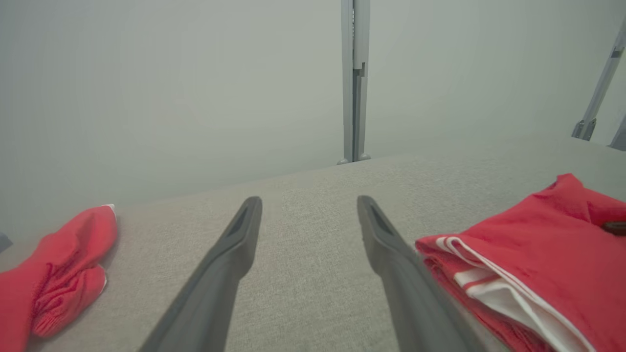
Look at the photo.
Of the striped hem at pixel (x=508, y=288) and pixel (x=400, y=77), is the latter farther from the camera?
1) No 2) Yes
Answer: 2) Yes
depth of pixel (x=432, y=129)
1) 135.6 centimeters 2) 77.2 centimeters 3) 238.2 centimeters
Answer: 2) 77.2 centimeters
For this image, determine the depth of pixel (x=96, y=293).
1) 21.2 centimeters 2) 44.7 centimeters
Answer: 1) 21.2 centimeters
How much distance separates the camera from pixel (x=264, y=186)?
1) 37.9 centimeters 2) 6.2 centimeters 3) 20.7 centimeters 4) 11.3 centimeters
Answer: 1) 37.9 centimeters
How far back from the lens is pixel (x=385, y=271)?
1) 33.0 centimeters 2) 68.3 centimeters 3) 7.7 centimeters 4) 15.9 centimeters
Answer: 3) 7.7 centimeters
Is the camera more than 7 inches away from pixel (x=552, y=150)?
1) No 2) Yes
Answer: 2) Yes
